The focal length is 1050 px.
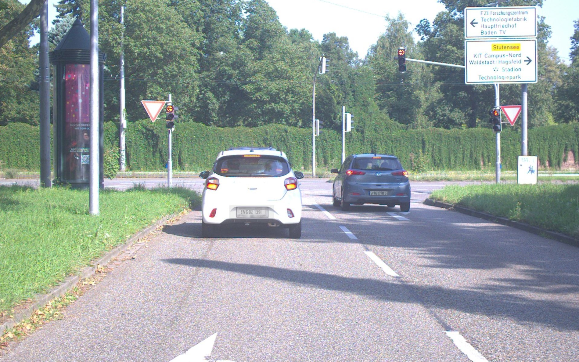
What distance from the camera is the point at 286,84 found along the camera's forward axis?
234ft

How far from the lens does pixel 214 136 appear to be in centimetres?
6886

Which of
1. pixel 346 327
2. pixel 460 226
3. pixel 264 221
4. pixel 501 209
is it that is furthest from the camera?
pixel 501 209

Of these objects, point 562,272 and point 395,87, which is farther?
point 395,87

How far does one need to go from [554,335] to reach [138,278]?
5.36 m

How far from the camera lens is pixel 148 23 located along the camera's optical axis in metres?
66.7

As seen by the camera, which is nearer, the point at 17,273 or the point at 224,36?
the point at 17,273

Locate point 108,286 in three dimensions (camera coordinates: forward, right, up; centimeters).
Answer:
(1167, -202, -117)

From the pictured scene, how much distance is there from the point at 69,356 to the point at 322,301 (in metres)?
3.42

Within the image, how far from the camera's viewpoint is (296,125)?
2744 inches

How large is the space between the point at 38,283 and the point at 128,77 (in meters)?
61.8

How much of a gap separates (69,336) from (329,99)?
6232 cm

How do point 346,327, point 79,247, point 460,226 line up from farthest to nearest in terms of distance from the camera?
point 460,226 → point 79,247 → point 346,327

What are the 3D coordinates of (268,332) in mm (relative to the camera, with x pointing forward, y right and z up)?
(8667, -177, -1247)

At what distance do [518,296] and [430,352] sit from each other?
339 cm

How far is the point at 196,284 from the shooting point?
11.7 metres

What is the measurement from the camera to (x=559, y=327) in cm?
915

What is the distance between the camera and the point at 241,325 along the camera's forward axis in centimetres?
893

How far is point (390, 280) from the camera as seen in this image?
39.9ft

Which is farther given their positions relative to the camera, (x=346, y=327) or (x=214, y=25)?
(x=214, y=25)

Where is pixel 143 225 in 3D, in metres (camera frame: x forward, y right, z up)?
(17.46, -2.44, -0.74)

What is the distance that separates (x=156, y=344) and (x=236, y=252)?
7288 millimetres

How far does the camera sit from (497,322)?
30.8 ft
